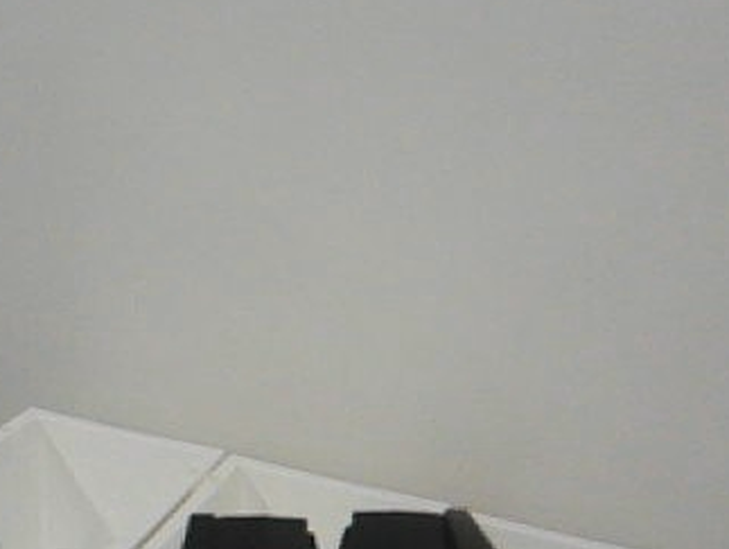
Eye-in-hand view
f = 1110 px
The depth of the spot at (389, 430) is 30.3 inches.
The spot at (25, 466) appears at a camera distance of 29.9 inches.
The camera sees the spot at (576, 414) at a depth of 28.5 inches.
